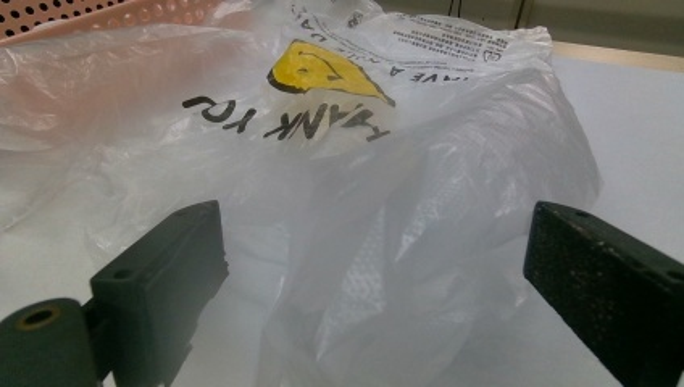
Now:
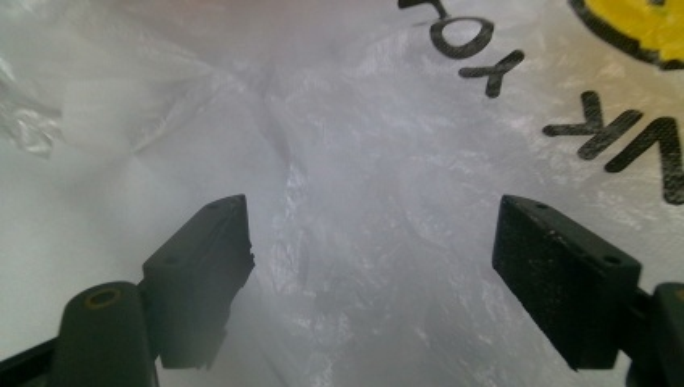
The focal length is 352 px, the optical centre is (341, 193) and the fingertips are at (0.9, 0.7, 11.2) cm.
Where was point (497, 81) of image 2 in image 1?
[243, 125]
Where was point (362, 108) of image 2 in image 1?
[167, 159]
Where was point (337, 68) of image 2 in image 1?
[148, 143]
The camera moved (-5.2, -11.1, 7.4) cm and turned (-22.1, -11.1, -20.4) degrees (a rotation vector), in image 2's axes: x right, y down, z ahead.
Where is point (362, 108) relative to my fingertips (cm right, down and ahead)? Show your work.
In image 1: (167, 159)
Lens distortion: small
With the camera's turn undone = (167, 159) rotated by (22.1, 11.1, 20.4) degrees = (275, -35)
Parallax in y = -35 − 108 = -143 px
Pixels from centre = -35 − 193 = -228 px
Depth = (focal length × move down − pixels from centre × move ahead) ÷ parallax = (352 × (-11.1) − (-228) × 7.4) ÷ (-143) = (-3907.2 − (-1687.2)) ÷ (-143) = -2220 ÷ (-143) = 15.5 cm
Right of the camera = (x − centre x) × depth ÷ focal length = (362 − 341) × 15.5 ÷ 352 = 0.9 cm
Down from the camera = (y − centre y) × depth ÷ focal length = (108 − 193) × 15.5 ÷ 352 = -3.7 cm
From the fingertips = (right, down, depth) − fingertips = (0.9, -3.7, 15.5) − (0.9, 0.7, 11.2) = (0.0, -4.4, 4.3) cm
Would closing now pinch that exact spot? no
